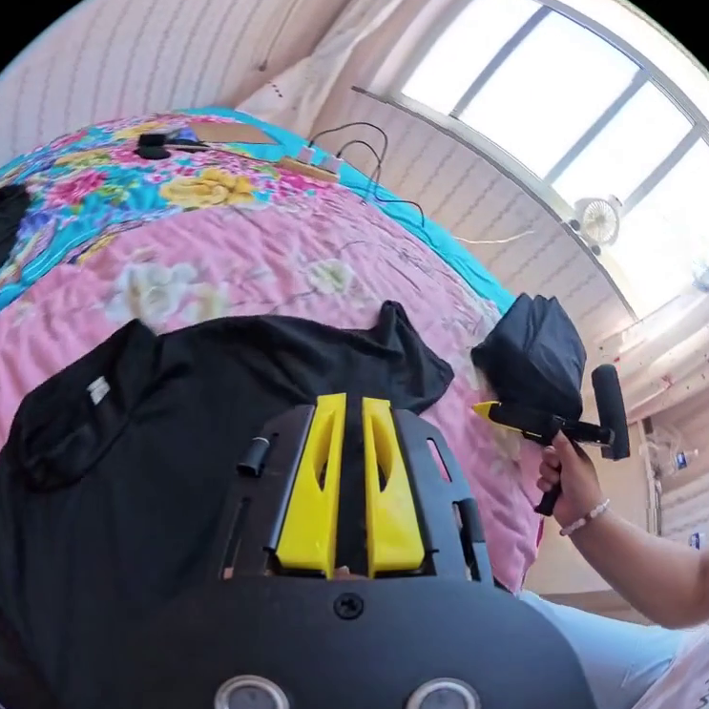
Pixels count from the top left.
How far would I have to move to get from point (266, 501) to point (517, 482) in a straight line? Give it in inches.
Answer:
Estimated: 17.3 in.
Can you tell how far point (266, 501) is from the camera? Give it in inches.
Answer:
Its depth is about 2.6 in.
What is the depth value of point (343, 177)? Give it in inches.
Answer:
Point (343, 177) sits about 30.6 in away.
